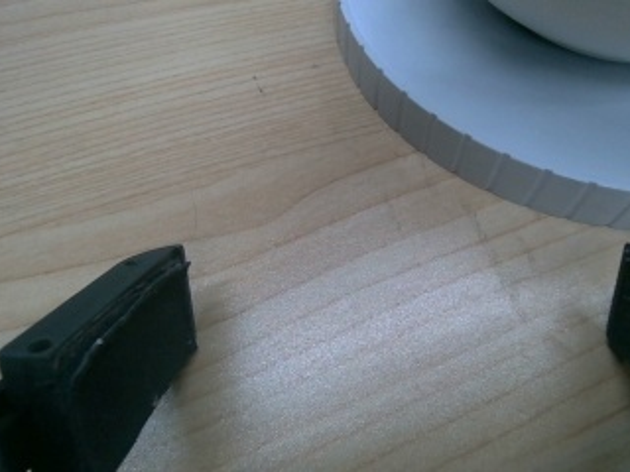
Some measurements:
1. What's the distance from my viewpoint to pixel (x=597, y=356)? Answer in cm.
I'd estimate 10 cm.
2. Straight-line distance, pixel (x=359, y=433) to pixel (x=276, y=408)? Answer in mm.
Somewhere around 20 mm.
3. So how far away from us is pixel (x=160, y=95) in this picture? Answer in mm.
Depth: 145 mm.
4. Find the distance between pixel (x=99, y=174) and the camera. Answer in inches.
Maybe 5 in.
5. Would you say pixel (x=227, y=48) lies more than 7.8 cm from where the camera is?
Yep.
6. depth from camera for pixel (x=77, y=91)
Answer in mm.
Depth: 148 mm.
